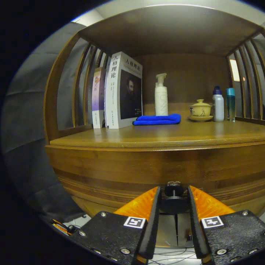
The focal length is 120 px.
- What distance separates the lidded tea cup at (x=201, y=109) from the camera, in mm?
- Approx. 318 mm
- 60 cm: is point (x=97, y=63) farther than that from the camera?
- No
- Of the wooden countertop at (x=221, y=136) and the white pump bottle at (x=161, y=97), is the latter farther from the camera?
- Yes
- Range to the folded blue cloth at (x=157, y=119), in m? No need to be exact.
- Approx. 0.35 m
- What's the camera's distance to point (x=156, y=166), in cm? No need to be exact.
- Approx. 15 cm
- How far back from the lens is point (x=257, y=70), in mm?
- Approx. 157 mm
